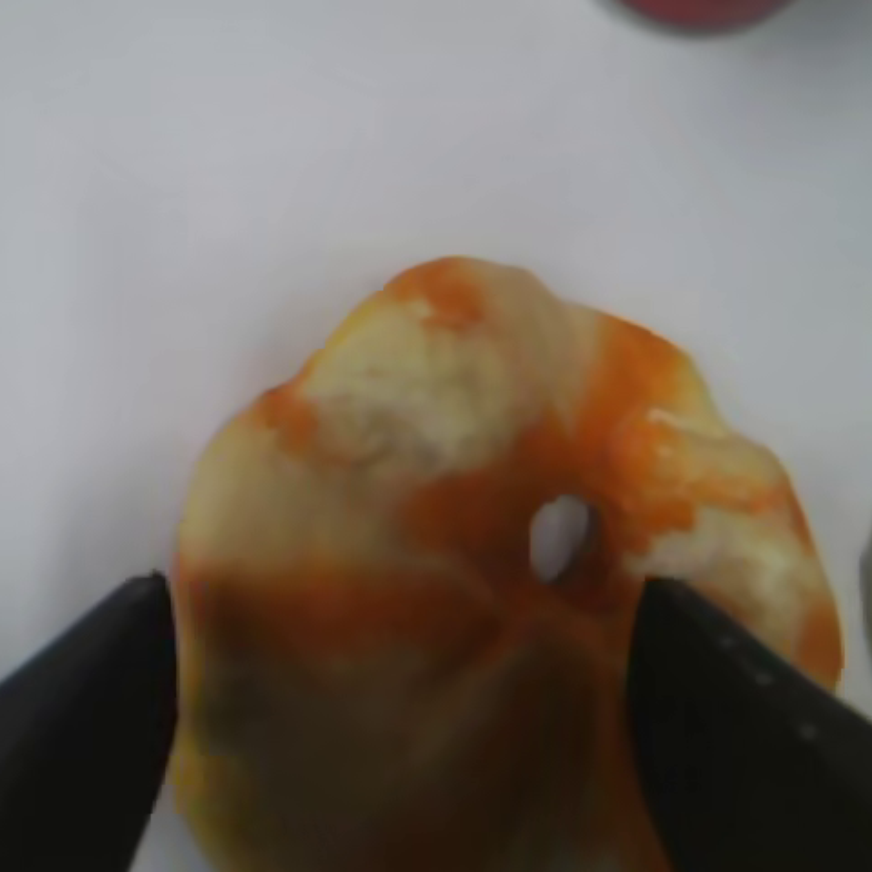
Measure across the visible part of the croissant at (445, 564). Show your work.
Actual span ≈ 9.2 cm
Endpoints: (175, 564), (818, 564)
Span in pixels = 818 − 175 = 643 px
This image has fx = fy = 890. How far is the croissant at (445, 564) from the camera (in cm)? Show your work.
Distance = focal length × actual span ÷ span in pixels = 890 × 9.2 ÷ 643 = 12.7 cm
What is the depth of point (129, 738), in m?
0.102
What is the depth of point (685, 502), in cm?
12.9
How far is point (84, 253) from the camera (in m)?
0.141
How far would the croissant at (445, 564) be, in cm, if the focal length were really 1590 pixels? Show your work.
Distance = focal length × actual span ÷ span in pixels = 1590 × 9.2 ÷ 643 = 22.7 cm
